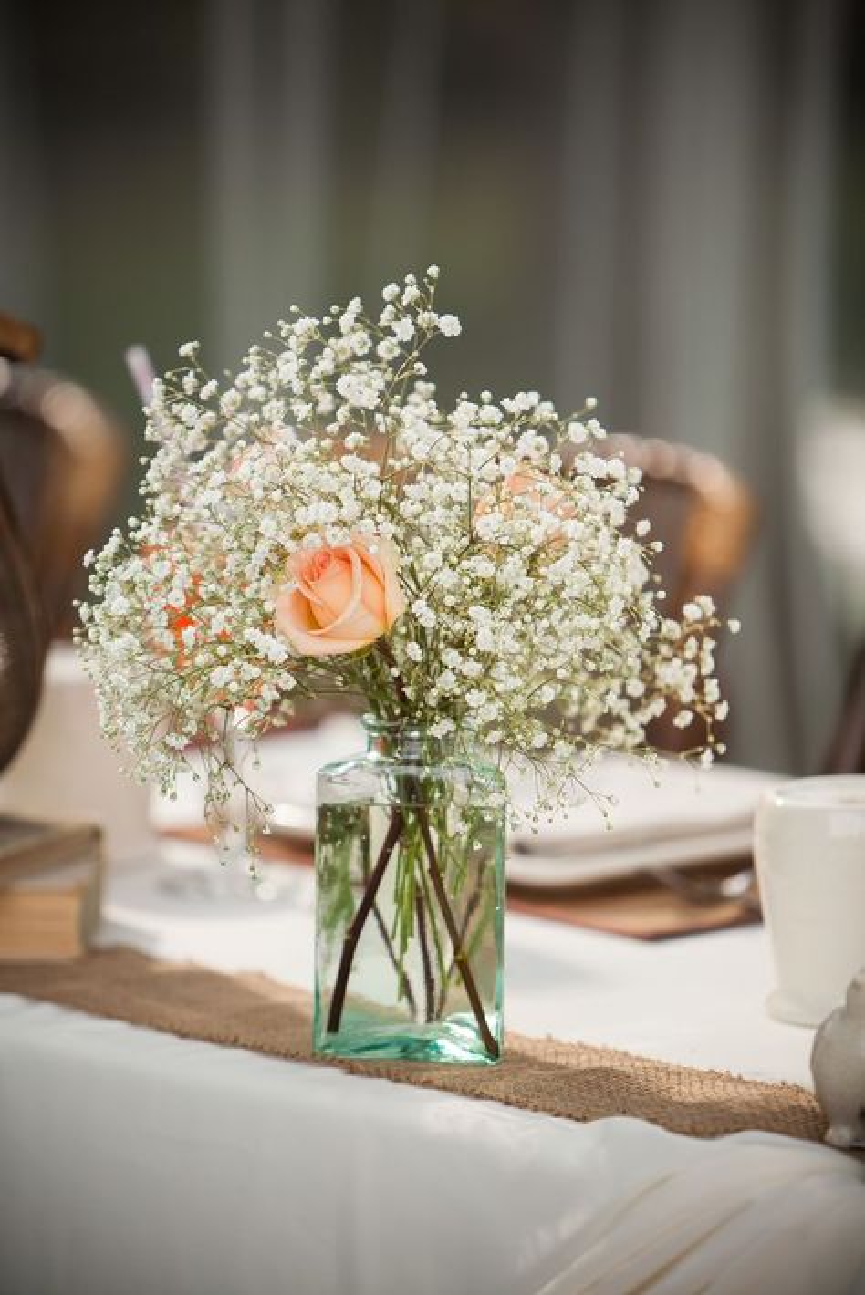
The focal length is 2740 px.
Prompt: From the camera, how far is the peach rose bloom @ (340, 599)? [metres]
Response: 0.99 metres, roughly.

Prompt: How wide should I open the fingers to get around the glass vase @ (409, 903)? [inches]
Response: That'd be about 3 inches.

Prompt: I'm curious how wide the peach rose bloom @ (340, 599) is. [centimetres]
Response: Around 5 centimetres, I'd say.

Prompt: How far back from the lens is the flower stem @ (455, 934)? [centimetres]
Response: It's 104 centimetres away.

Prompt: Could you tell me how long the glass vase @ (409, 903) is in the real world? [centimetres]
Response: close to 13 centimetres

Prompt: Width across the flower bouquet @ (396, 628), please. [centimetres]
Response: Close to 23 centimetres.

